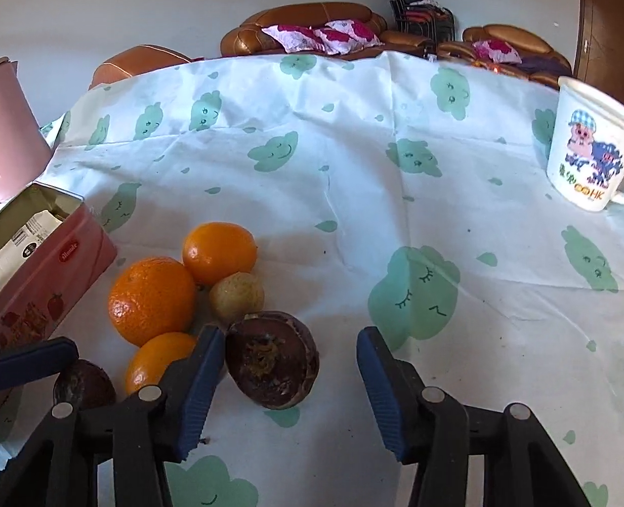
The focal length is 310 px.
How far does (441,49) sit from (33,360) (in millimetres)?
3655

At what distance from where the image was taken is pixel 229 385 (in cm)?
12.8

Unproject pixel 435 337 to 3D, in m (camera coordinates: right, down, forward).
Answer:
(0.058, 0.038, 0.133)

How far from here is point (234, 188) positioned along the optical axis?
0.235 metres

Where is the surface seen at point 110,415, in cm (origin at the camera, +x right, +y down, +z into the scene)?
(-5.3, 4.4, 6.2)

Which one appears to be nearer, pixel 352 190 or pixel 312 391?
pixel 312 391

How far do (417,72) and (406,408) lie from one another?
0.333 metres

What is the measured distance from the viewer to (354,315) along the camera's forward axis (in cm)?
14.9

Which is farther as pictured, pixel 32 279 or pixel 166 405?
pixel 32 279

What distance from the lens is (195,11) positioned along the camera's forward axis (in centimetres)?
185.2

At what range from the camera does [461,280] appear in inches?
6.12

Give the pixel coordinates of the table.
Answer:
(437,158)

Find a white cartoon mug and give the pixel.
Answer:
[593,147]

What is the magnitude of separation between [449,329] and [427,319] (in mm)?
13

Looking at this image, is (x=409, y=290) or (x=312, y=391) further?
(x=409, y=290)

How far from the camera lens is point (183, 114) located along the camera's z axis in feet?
1.122

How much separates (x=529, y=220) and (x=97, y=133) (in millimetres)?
538

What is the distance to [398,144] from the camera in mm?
269

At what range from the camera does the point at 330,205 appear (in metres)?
0.212
